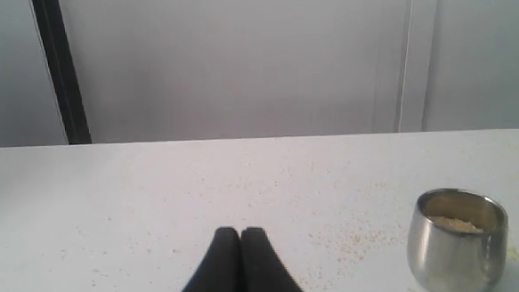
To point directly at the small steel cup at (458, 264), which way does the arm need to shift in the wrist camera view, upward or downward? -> Down
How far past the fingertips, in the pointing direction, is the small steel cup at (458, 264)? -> 0.187 meters
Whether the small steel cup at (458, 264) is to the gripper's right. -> Yes
